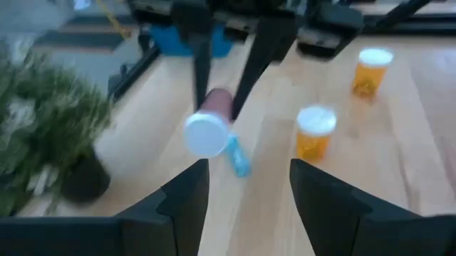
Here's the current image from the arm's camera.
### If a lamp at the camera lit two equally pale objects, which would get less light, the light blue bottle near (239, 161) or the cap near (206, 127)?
the light blue bottle

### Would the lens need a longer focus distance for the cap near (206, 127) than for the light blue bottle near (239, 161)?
no

